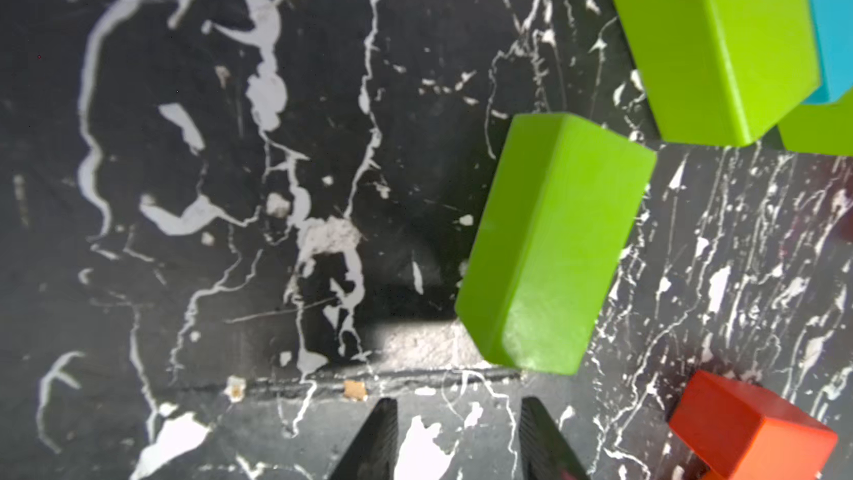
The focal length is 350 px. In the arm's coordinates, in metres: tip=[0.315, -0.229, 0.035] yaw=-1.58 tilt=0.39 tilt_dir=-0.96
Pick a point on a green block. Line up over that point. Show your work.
Green block: at (572, 176)
Where the gripper would land: (442, 371)
Gap right in the picture ≈ 0.021 m
Gap up in the picture ≈ 0.063 m
Picture right, in the arm's axes = (cos(yaw), sin(yaw)) = (cos(-1.58), sin(-1.58)) = (-0.009, -1.000)
Picture up, in the arm's axes = (-sin(yaw), cos(yaw)) = (1.000, -0.009)
Move = gap right * picture right + gap up * picture up = 0.021 * (-0.009, -1.000) + 0.063 * (1.000, -0.009) = (0.063, -0.022) m
Target = tip + move = (0.315, -0.229) + (0.063, -0.022) = (0.378, -0.251) m
Distance to move = sqrt(0.063^2 + (-0.022)^2) = 0.067 m
Lined up before moving (within 0.02 m)? 0.067 >= 0.02, so no
